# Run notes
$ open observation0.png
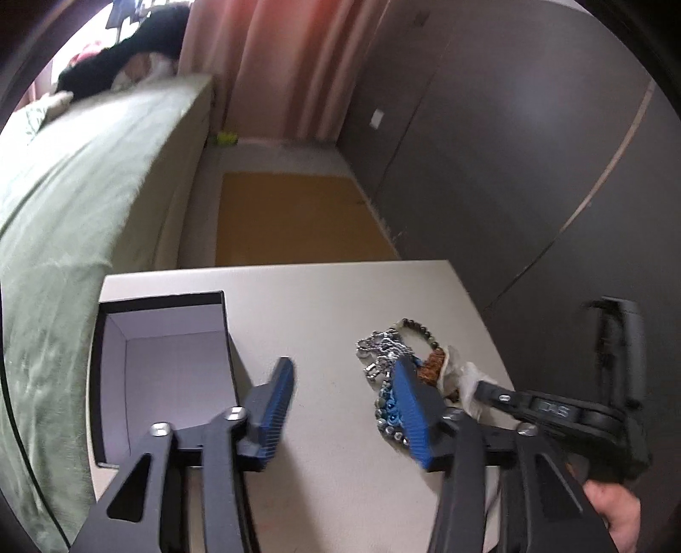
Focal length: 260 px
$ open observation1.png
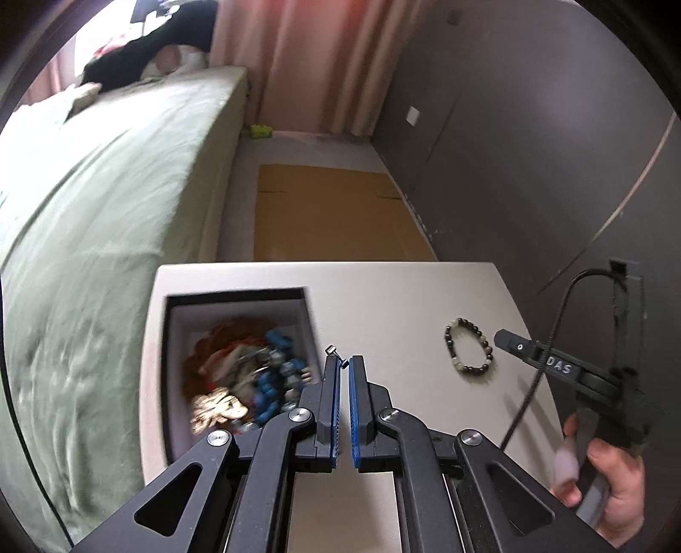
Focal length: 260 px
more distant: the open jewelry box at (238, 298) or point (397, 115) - point (397, 115)
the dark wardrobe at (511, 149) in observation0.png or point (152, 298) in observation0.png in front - point (152, 298) in observation0.png
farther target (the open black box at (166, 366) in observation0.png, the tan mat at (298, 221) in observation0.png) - the tan mat
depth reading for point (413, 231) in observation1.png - 104.0 centimeters
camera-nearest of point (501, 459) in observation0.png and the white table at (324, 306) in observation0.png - point (501, 459) in observation0.png
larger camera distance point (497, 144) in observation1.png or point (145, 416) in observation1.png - point (497, 144) in observation1.png
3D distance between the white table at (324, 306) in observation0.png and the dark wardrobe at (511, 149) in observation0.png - 65.1 centimeters
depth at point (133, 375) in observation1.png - 16.2 centimeters
